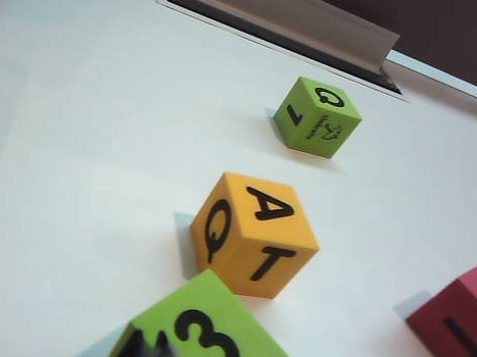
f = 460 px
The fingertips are 0.119 metres off the table.
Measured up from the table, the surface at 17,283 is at 0.000 metres.
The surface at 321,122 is 0.035 metres above the table.
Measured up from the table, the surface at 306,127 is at 0.026 metres.
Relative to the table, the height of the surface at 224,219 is 0.039 metres.
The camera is 0.205 metres above the table.
